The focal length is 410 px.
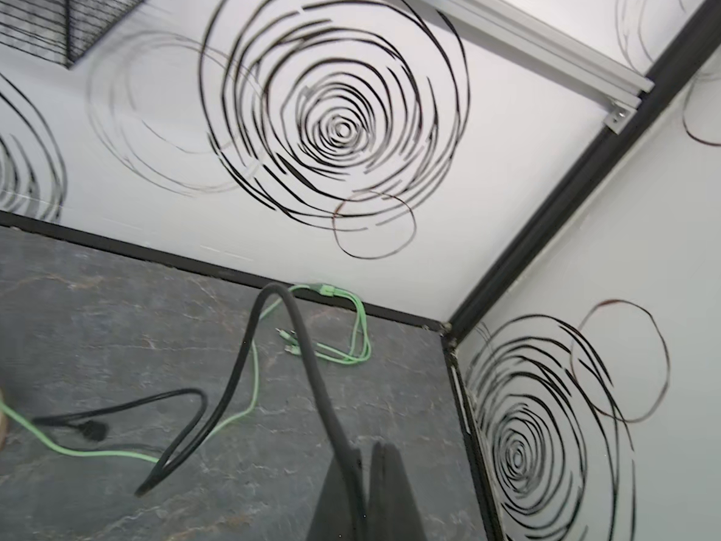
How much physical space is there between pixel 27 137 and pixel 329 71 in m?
0.372

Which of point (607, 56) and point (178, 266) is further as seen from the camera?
point (178, 266)

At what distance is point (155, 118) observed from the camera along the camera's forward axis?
474 millimetres

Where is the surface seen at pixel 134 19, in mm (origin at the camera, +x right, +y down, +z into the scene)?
(-234, -244, 403)

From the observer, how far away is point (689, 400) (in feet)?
1.259

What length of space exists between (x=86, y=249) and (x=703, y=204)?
0.698 metres

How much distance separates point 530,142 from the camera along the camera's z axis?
504 millimetres

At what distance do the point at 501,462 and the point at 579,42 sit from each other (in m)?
0.501

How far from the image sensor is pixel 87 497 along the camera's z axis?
14.65 inches

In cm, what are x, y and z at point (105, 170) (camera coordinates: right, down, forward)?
(-32.4, -12.1, 51.2)

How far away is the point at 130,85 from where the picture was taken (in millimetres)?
447

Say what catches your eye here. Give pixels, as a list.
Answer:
- black cable [238,367]

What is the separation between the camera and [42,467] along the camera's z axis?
372 mm

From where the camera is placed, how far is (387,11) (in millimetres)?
401

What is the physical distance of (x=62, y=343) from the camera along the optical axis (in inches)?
17.36

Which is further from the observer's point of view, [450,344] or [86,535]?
[450,344]

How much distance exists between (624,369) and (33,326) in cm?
63.0

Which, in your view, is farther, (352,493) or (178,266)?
(178,266)
